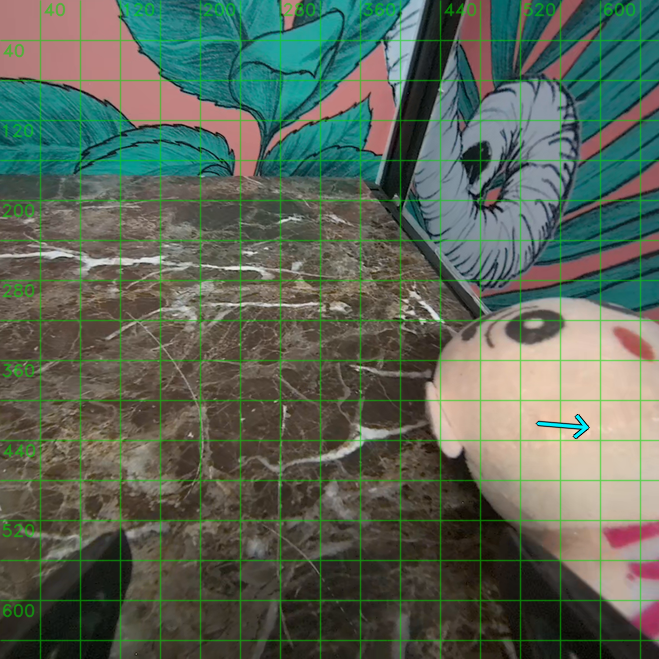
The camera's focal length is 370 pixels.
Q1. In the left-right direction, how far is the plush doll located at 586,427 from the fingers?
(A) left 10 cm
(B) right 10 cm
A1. B

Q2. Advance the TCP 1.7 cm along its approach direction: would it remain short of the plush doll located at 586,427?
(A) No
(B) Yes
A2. B

